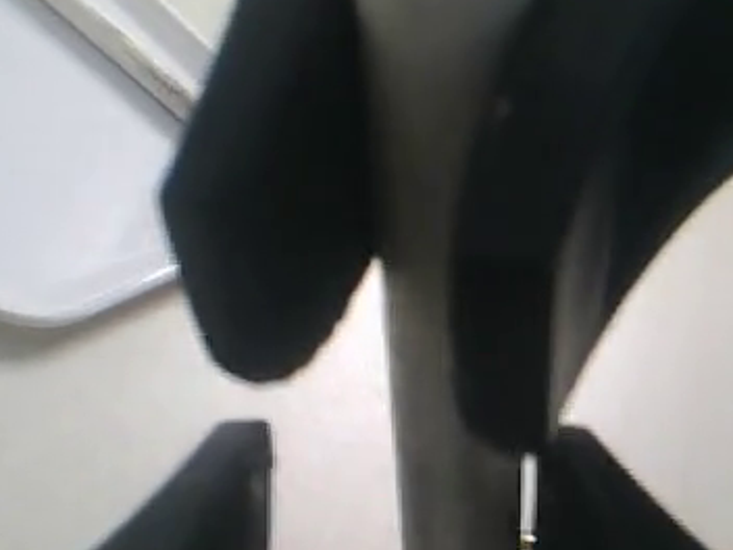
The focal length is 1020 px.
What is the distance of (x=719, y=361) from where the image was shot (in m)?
0.534

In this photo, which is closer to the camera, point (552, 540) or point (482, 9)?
point (482, 9)

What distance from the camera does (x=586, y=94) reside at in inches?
2.57

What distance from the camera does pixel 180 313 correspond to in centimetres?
39.4

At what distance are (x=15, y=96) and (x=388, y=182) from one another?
1.290 ft

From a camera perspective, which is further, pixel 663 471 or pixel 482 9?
pixel 663 471

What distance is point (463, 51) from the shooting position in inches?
2.58

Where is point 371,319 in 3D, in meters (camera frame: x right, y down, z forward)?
(0.002, 0.019, 0.439)

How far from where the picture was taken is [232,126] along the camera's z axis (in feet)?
0.222

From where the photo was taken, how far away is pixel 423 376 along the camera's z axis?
3.32 inches

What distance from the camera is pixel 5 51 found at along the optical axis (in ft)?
1.478

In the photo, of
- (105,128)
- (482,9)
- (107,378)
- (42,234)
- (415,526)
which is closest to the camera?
(482,9)

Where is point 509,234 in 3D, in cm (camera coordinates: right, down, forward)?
(0.9, -0.3, 6.6)

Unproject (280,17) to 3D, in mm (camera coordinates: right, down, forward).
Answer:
(-6, -17, 68)

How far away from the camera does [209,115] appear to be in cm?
6.8

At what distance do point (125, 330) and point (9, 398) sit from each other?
52 millimetres

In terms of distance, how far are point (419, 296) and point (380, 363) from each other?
1.133 ft

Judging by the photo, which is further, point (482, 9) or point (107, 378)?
point (107, 378)

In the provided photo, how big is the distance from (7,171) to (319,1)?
361 mm

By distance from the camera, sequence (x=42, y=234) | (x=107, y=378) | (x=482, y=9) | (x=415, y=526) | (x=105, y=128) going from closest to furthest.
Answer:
(x=482, y=9) < (x=415, y=526) < (x=107, y=378) < (x=42, y=234) < (x=105, y=128)

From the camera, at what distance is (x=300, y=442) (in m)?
0.377
